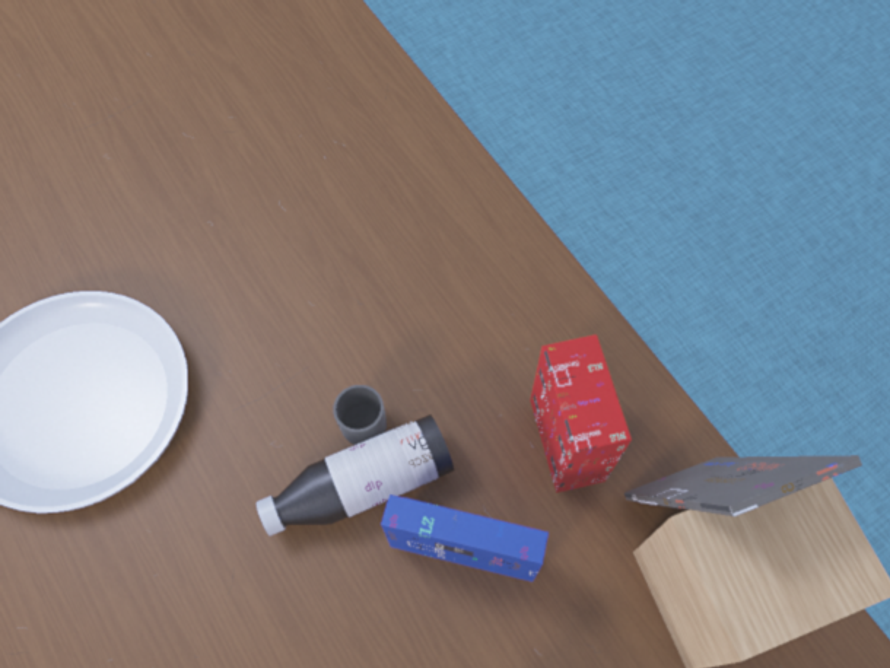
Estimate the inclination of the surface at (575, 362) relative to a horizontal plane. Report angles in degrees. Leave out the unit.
0
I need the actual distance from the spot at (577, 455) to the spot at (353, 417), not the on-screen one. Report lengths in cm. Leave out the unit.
22
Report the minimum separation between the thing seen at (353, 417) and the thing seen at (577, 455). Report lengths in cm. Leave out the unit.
13
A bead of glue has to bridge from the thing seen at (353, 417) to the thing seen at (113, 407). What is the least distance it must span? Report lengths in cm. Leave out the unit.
14
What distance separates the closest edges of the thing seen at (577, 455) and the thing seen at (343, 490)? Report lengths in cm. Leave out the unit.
8
